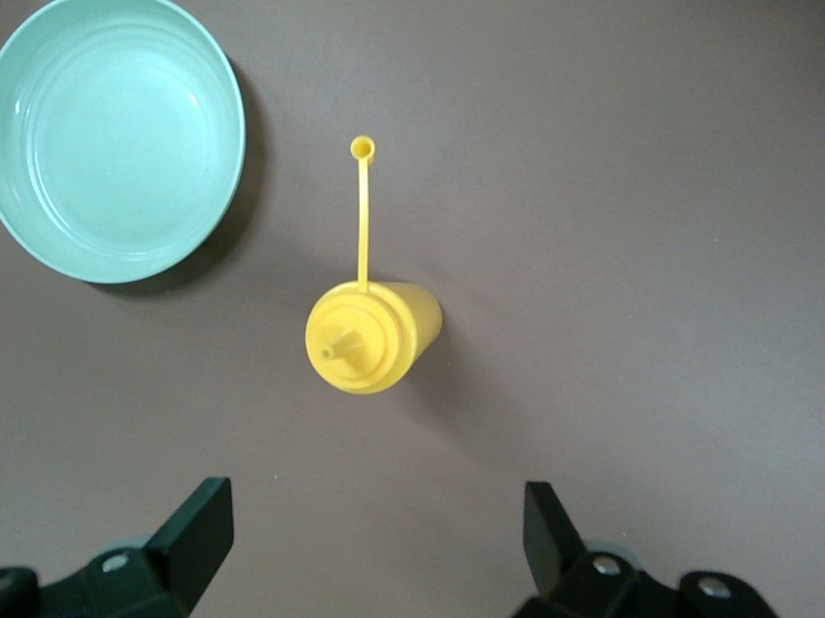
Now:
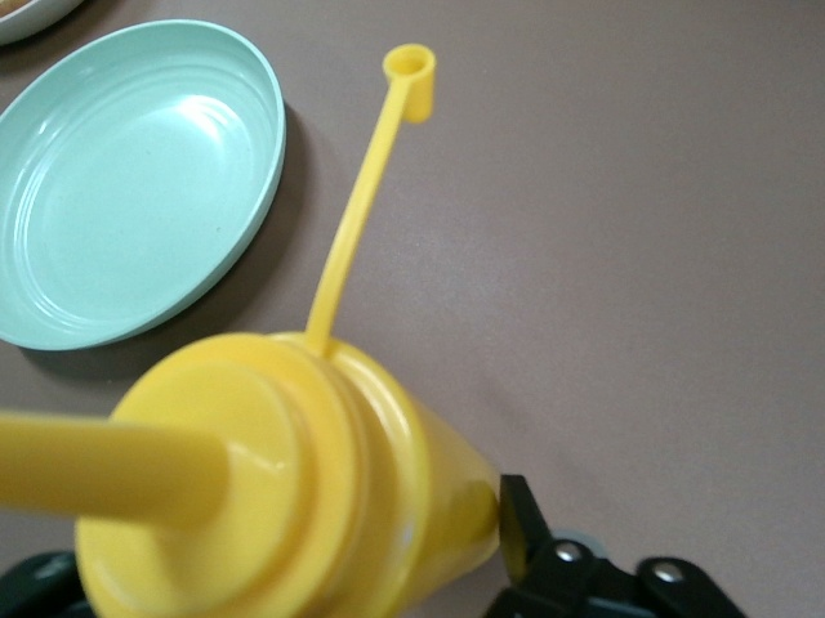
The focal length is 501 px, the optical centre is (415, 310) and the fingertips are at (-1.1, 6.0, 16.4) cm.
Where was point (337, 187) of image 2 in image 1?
[285, 122]
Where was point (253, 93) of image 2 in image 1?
[194, 50]
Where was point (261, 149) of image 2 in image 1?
[219, 101]
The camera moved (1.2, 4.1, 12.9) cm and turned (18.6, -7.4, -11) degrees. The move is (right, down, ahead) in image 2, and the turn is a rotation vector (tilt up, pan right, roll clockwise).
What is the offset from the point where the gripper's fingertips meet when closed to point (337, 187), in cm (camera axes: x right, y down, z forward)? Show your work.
In image 1: (285, 122)
Lens distortion: small
Corrected for the turn = (285, 122) rotated by (-18.6, 7.4, 11) degrees = (379, 281)
Shift in y = 281 - 187 = 94 px
Pixels from centre = 281 - 310 = -29 px
Depth = (focal length * move down - pixels from centre * move ahead) / shift = (501 * 4.1 - (-29) * 12.9) / 94 = (2054.1 - (-374.1)) / 94 = 2428.2 / 94 = 25.8 cm
Right of the camera = (x - centre x) * depth / focal length = (337 - 415) * 25.8 / 501 = -4.0 cm
Down from the camera = (y - centre y) * depth / focal length = (187 - 310) * 25.8 / 501 = -6.3 cm
From the fingertips = (right, down, depth) - fingertips = (-4.0, -6.3, 25.8) - (-1.1, 6.0, 16.4) = (-2.9, -12.3, 9.4) cm
Between the fingers? no
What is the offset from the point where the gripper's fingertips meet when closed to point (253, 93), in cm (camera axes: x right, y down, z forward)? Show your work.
In image 1: (194, 50)
Lens distortion: small
Corrected for the turn = (194, 50) rotated by (-18.6, 7.4, 11) degrees = (318, 212)
Shift in y = 212 - 93 = 119 px
Pixels from centre = 212 - 310 = -98 px
Depth = (focal length * move down - pixels from centre * move ahead) / shift = (501 * 4.1 - (-98) * 12.9) / 119 = (2054.1 - (-1264.2)) / 119 = 3318.3 / 119 = 27.9 cm
Right of the camera ~ -9.1 cm
Down from the camera ~ -12.2 cm
From the fingertips = (right, down, depth) - fingertips = (-9.1, -12.2, 27.9) - (-1.1, 6.0, 16.4) = (-8.0, -18.2, 11.5) cm
Between the fingers? no
